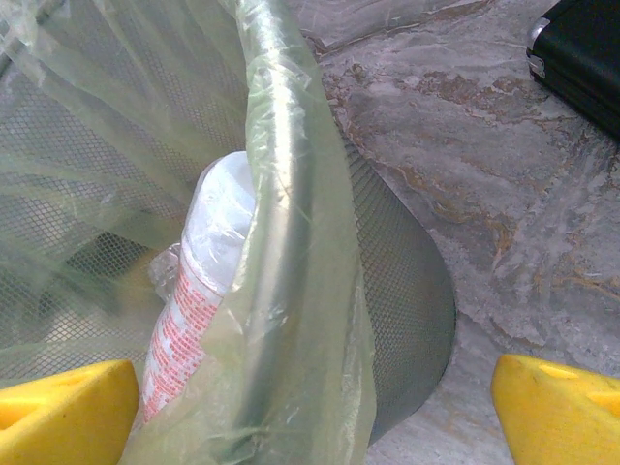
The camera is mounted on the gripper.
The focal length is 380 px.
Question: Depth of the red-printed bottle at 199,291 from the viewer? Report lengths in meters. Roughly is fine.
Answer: 0.12 meters

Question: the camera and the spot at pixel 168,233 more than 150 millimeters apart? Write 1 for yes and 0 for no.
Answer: 1

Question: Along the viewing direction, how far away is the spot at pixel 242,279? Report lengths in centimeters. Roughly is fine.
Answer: 7 centimeters

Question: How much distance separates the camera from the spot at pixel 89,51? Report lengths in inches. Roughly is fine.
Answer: 8 inches

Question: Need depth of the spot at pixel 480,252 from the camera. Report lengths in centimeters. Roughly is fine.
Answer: 32 centimeters

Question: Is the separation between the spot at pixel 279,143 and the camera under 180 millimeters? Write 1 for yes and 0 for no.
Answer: 1

